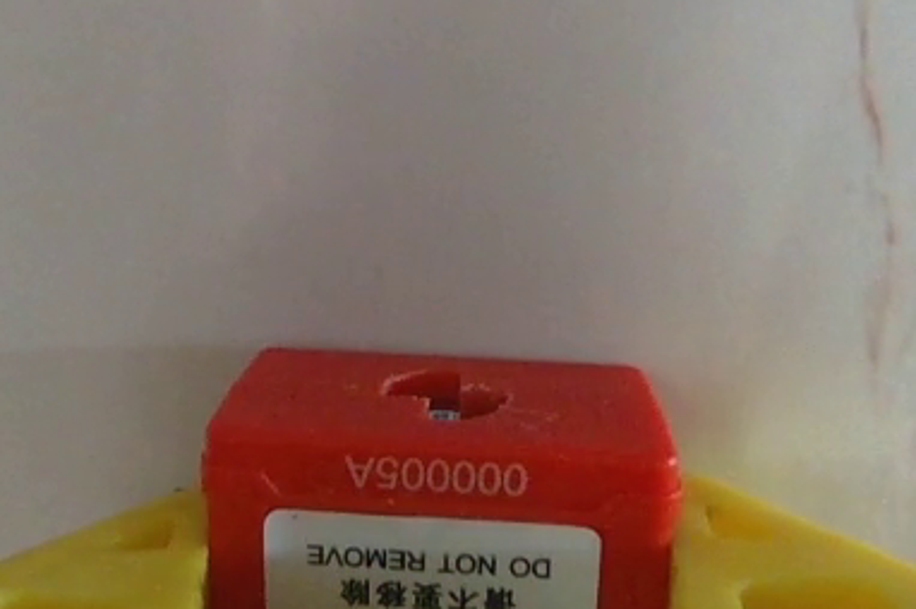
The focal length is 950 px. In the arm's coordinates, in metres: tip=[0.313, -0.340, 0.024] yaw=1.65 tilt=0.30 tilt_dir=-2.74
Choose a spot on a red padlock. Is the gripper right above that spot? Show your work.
Red padlock: at (435, 538)
Where the gripper would land: (439, 539)
Error right in the picture ≈ 0.002 m
Error up in the picture ≈ 0.011 m
Picture right, in the arm's axes = (cos(yaw), sin(yaw)) = (cos(1.65), sin(1.65)) = (-0.079, 0.997)
Picture up, in the arm's axes = (-sin(yaw), cos(yaw)) = (-0.997, -0.079)
Move = error right × picture right + error up × picture up = 0.002 × (-0.079, 0.997) + 0.011 × (-0.997, -0.079) = (-0.011, 0.001) m
Target = tip + move = (0.313, -0.340) + (-0.011, 0.001) = (0.302, -0.339) m
Length of the move = √((-0.011)² + 0.001²) = 0.011 m
Lined up (within 0.02 m)? 0.011 < 0.02, so yes
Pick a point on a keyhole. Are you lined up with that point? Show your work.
Keyhole: at (456, 394)
Where the gripper would land: (439, 539)
Error right in the picture ≈ 0.002 m
Error up in the picture ≈ 0.017 m
Picture right, in the arm's axes = (cos(yaw), sin(yaw)) = (cos(1.65), sin(1.65)) = (-0.079, 0.997)
Picture up, in the arm's axes = (-sin(yaw), cos(yaw)) = (-0.997, -0.079)
Move = error right × picture right + error up × picture up = 0.002 × (-0.079, 0.997) + 0.017 × (-0.997, -0.079) = (-0.017, 0.001) m
Target = tip + move = (0.313, -0.340) + (-0.017, 0.001) = (0.296, -0.339) m
Length of the move = √((-0.017)² + 0.001²) = 0.017 m
Lined up (within 0.02 m)? 0.017 < 0.02, so yes
